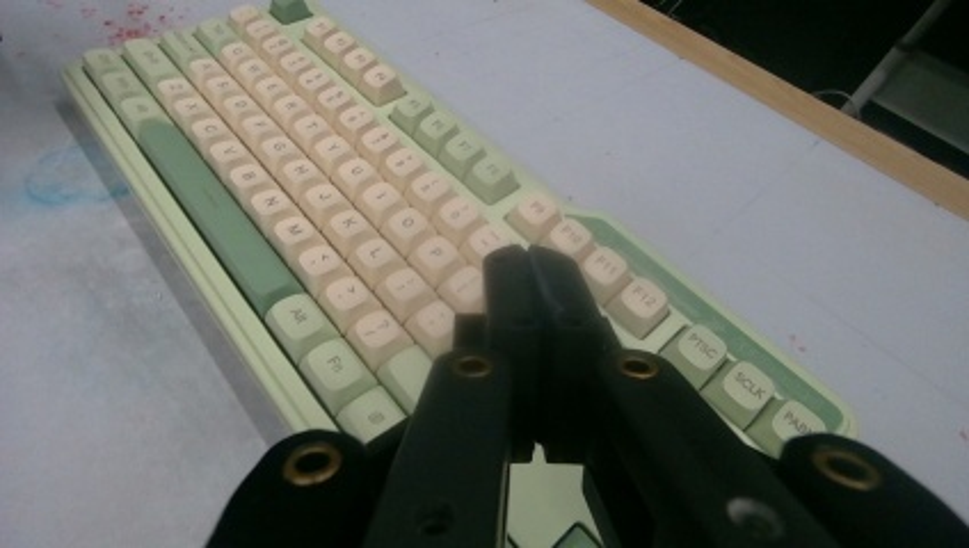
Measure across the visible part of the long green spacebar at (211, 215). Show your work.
Physical span ≈ 1.7 cm
Endpoints: (197, 226), (232, 200)
Span in pixels = √((232 − 197)² + (226 − 200)²) = 44 px
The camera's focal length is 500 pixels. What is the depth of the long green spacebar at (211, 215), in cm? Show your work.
Distance = focal length × physical span / span in pixels = 500 × 1.7 / 44 = 19.3 cm
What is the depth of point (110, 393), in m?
0.176
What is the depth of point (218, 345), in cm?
19.3
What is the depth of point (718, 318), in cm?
19.4
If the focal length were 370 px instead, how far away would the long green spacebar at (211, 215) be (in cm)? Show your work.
Distance = focal length × physical span / span in pixels = 370 × 1.7 / 44 = 14.3 cm
